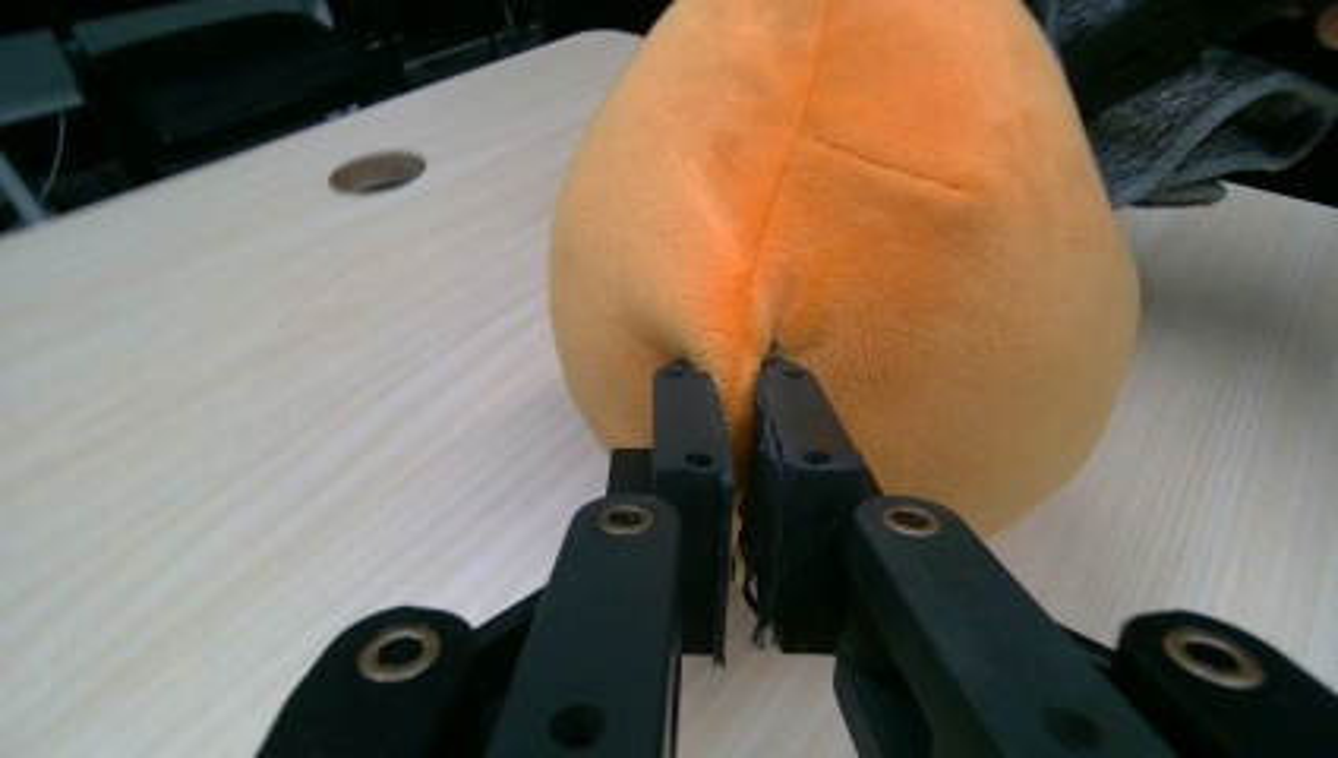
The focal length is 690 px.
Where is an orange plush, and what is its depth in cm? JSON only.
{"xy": [834, 206], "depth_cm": 12.5}
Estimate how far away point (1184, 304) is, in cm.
25.9
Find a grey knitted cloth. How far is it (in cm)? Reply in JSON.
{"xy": [1232, 118], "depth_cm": 19.7}
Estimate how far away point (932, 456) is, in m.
0.120
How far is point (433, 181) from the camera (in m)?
0.351
